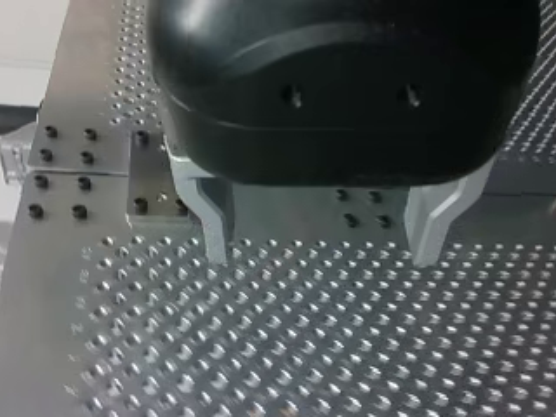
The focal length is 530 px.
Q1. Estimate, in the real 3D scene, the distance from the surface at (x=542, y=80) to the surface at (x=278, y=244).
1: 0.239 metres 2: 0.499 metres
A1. 2

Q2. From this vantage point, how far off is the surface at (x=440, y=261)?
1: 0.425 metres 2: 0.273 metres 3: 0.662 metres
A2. 1

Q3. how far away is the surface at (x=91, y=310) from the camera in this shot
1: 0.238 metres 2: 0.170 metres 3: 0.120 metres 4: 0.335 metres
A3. 4

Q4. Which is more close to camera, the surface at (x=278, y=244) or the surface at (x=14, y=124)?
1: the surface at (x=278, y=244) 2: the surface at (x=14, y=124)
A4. 1

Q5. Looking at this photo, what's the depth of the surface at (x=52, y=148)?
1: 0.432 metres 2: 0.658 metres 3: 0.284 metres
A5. 1

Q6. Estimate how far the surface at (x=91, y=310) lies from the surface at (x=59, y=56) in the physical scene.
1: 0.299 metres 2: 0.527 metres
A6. 1

